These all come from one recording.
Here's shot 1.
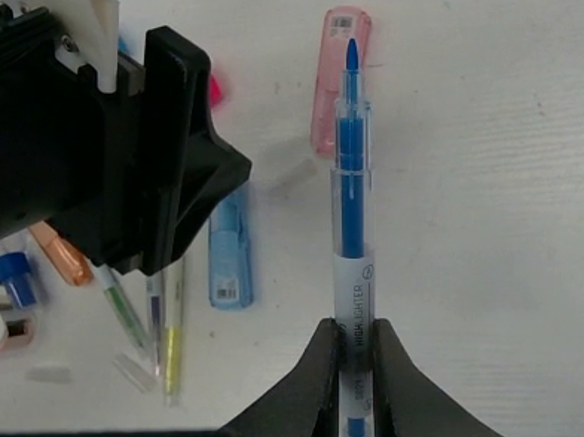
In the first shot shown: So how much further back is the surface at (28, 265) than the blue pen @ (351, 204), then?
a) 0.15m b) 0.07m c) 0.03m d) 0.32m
d
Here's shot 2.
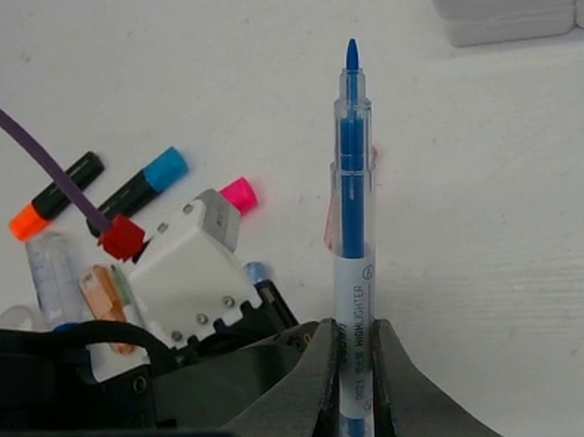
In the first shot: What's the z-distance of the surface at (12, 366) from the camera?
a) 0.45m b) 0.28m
a
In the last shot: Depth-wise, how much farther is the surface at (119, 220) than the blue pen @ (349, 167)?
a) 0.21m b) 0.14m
a
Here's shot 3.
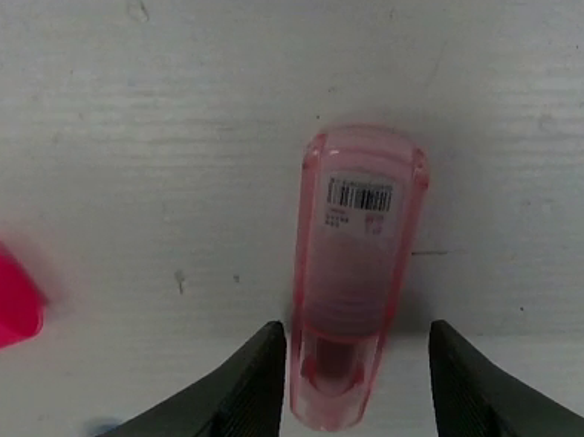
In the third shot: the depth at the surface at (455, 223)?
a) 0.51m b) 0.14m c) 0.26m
b
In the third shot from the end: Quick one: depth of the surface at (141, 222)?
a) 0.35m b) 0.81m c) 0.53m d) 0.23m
d
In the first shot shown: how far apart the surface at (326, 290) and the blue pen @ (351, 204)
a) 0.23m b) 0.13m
a
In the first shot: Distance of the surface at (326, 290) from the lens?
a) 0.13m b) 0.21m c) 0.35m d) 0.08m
c
